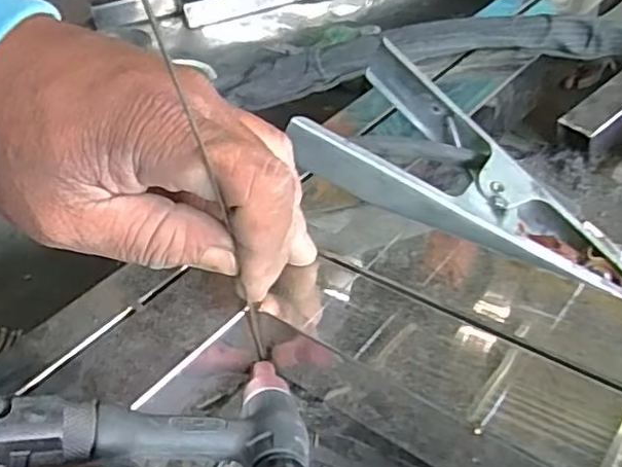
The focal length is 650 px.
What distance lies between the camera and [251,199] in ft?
0.663

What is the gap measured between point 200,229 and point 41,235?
51mm

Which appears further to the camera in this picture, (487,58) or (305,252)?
(487,58)

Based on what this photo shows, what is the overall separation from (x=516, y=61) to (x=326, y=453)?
10.30 inches

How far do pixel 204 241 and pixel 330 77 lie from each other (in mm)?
223

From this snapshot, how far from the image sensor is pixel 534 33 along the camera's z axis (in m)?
0.389

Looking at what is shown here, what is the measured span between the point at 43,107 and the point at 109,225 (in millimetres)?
41

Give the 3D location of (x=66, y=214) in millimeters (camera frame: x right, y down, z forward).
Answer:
(-78, -6, 209)

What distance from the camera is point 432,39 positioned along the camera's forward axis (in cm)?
39.7

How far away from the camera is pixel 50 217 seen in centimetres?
20.9

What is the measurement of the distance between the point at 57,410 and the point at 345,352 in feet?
0.321

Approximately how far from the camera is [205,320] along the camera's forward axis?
10.17 inches

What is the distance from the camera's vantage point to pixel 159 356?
0.249m

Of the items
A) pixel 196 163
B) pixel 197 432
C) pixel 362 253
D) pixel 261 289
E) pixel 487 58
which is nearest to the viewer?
pixel 196 163

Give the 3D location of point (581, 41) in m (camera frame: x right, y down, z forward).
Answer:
(0.162, -0.115, 0.388)

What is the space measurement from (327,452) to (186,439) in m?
0.078

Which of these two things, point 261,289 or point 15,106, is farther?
point 261,289

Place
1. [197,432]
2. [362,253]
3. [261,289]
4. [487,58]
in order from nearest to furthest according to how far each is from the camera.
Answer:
[197,432] → [261,289] → [362,253] → [487,58]

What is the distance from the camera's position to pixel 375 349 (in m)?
0.235

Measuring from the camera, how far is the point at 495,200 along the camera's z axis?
0.294 metres

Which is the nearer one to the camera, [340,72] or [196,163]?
[196,163]

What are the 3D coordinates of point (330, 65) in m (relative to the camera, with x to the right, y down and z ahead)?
(0.012, -0.107, 0.417)

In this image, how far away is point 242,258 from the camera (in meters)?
0.221
